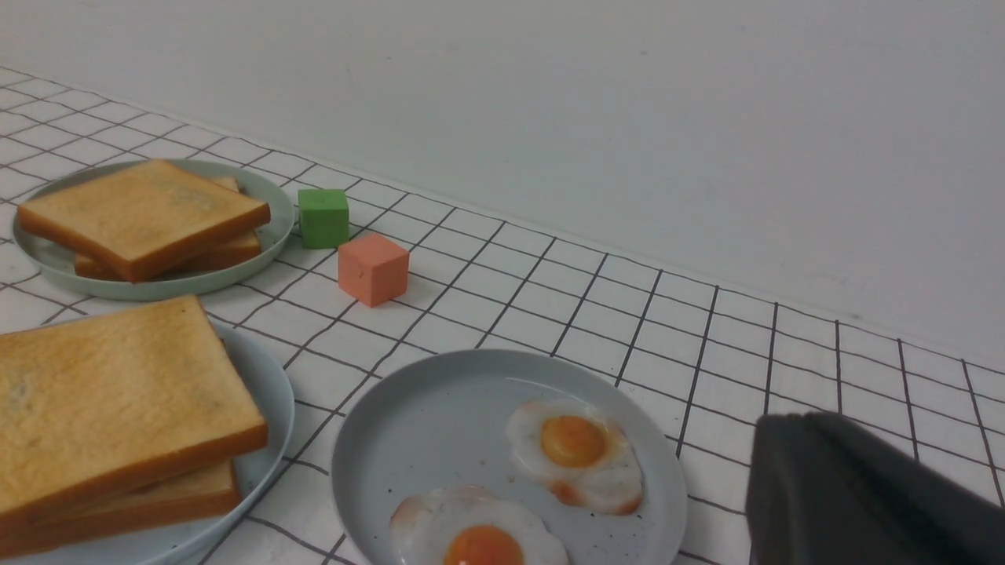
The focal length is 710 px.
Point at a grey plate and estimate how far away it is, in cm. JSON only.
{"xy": [420, 442], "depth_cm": 40.6}
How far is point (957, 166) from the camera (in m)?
0.498
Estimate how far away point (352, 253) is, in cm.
50.0
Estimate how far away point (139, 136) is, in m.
0.687
